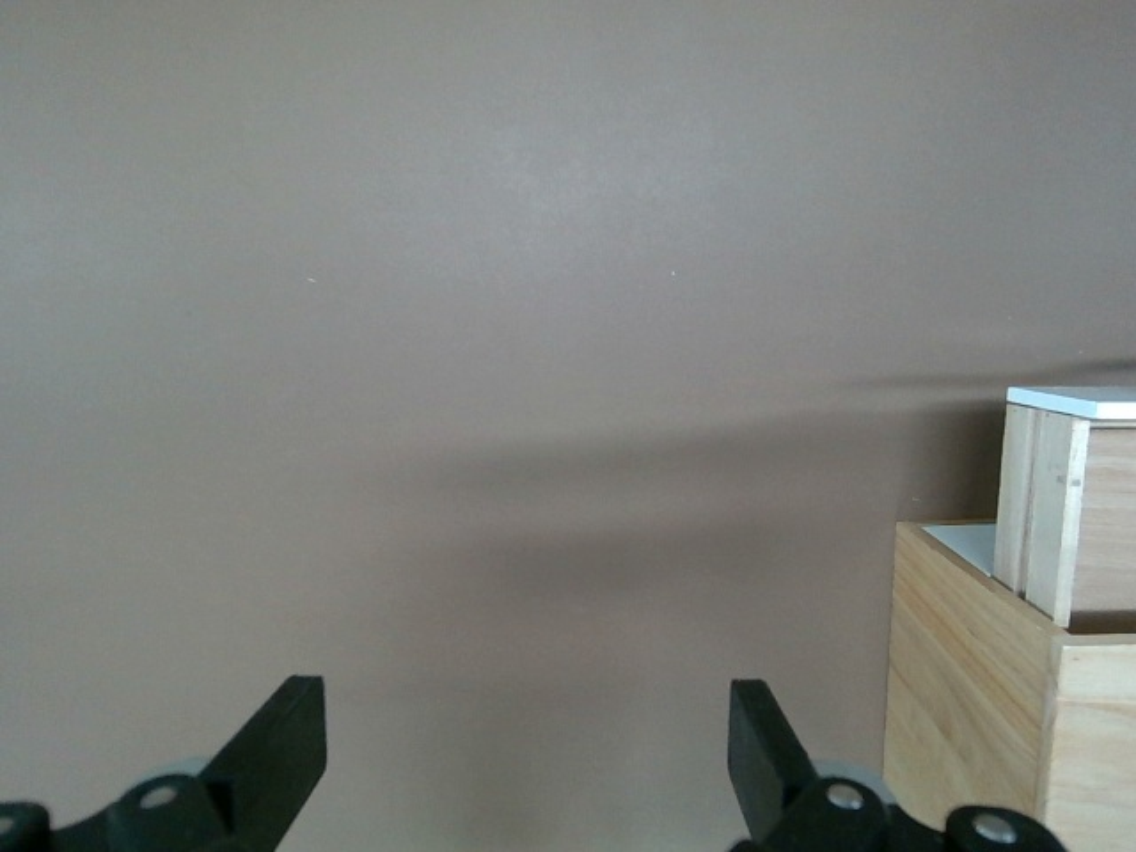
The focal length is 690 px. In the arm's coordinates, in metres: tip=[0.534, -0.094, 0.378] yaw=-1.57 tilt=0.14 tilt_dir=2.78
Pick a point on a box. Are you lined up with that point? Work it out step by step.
Box: at (1012, 709)
Going straight down, the gripper lands at: (584, 405)
Gap right in the picture ≈ 0.258 m
Gap up in the picture ≈ -0.157 m
Picture right, in the arm's axes = (cos(yaw), sin(yaw)) = (cos(-1.57), sin(-1.57)) = (0.001, -1.000)
Picture up, in the arm's axes = (-sin(yaw), cos(yaw)) = (1.000, 0.001)
Move = gap right · picture right + gap up · picture up = 0.258 · (0.001, -1.000) + (-0.157) · (1.000, 0.001) = (-0.157, -0.258) m
Goal = tip + move = (0.534, -0.094) + (-0.157, -0.258) = (0.377, -0.352) m
Length of the move = √((-0.157)² + (-0.258)²) = 0.302 m
Lined up (within 0.02 m)? 0.302 ≥ 0.02, so no
